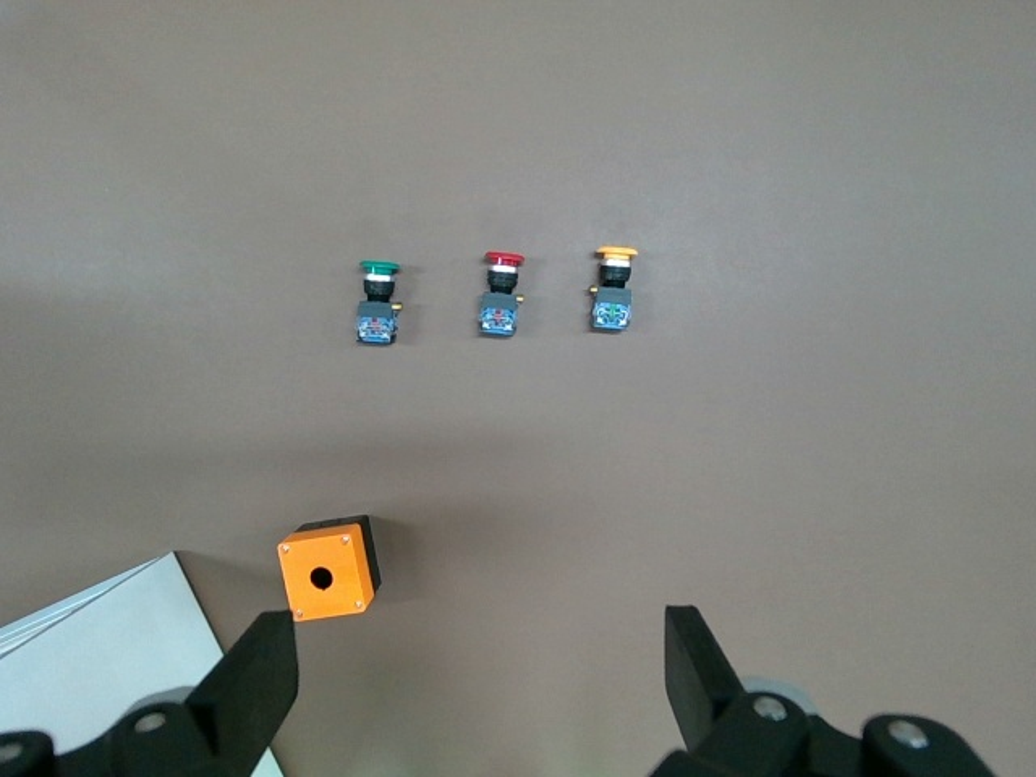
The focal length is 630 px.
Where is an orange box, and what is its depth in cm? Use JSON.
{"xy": [329, 559], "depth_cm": 58.7}
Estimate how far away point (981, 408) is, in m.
0.62
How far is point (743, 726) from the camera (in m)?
0.10
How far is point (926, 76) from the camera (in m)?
0.58
